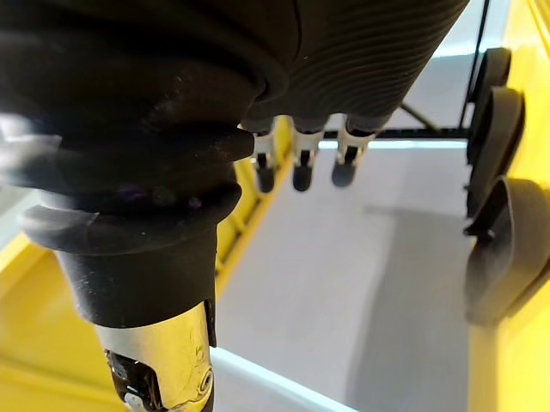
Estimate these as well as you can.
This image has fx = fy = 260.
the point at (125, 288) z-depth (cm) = 6.4
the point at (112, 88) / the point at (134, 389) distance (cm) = 8.3
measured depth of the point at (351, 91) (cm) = 8.2
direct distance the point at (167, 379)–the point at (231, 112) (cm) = 8.2
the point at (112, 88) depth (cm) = 4.1
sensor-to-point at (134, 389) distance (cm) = 7.8
